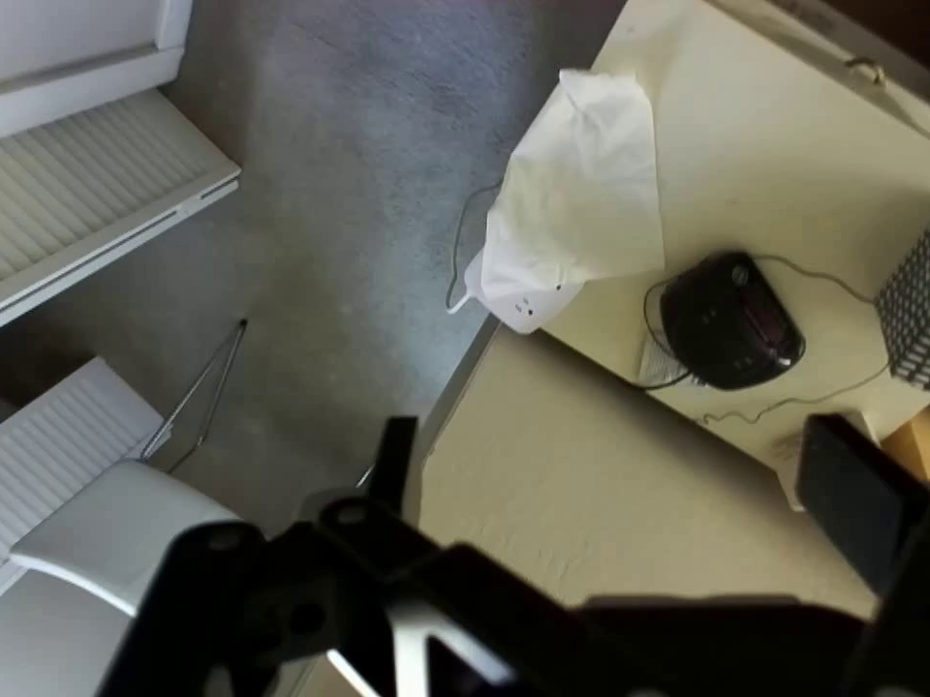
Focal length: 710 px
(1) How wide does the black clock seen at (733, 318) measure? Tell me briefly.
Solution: roughly 109mm
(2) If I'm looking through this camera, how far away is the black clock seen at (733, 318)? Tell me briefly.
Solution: Somewhere near 655mm.
